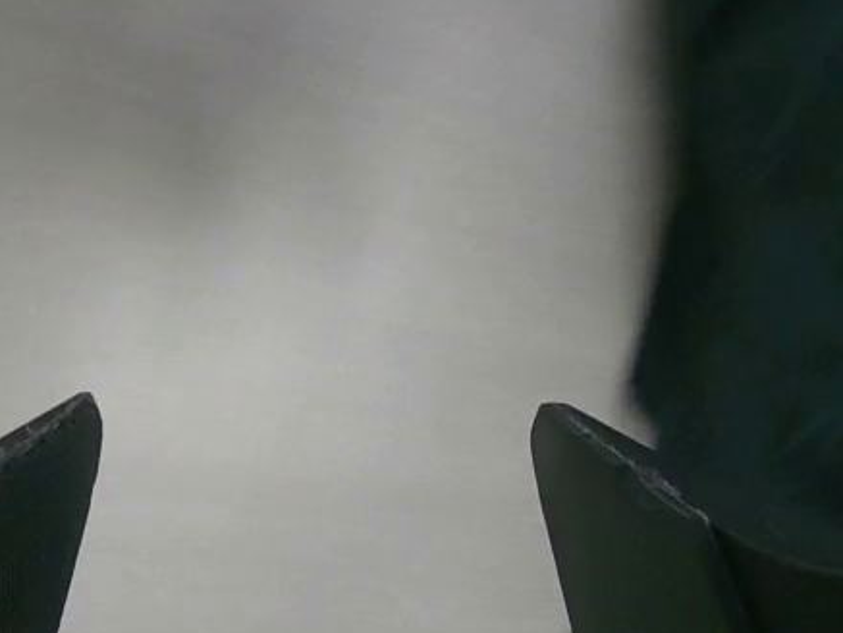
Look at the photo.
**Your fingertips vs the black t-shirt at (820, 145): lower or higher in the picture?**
The fingertips are lower in the picture.

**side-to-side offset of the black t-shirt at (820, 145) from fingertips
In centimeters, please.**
From here, 18 cm to the right.

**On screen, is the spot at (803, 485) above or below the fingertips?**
In the image, the spot at (803, 485) is below the fingertips.

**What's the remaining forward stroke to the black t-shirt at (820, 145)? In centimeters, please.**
14 cm forward.

